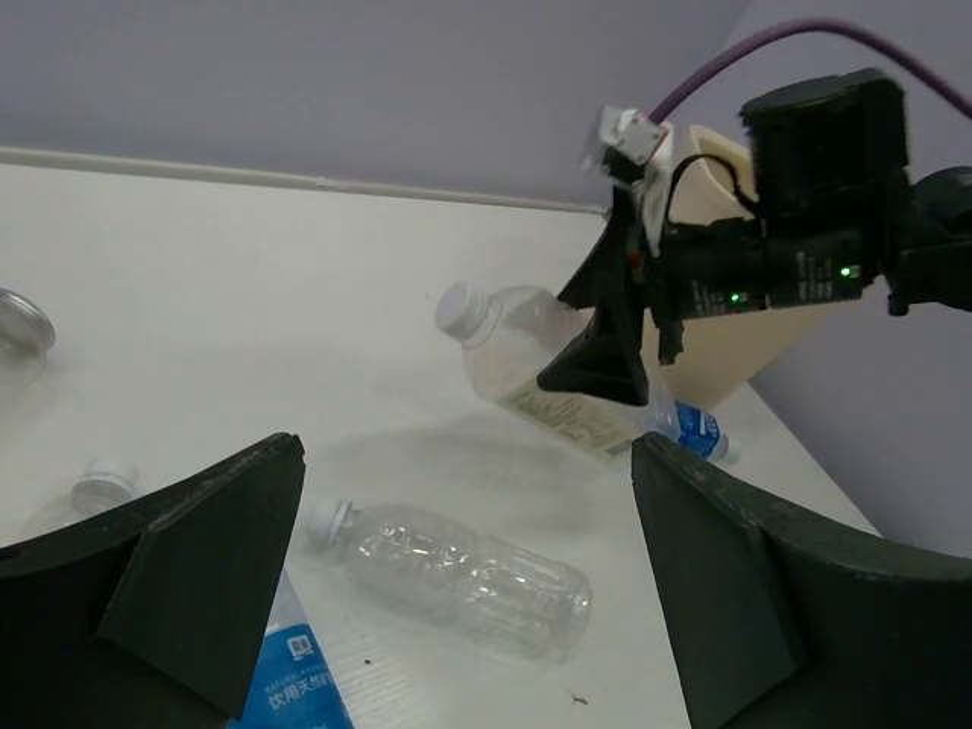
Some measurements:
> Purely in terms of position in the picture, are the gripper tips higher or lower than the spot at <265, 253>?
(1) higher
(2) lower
2
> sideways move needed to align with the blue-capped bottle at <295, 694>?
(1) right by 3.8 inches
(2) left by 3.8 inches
2
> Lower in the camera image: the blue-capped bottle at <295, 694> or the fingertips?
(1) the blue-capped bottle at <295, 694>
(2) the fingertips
1
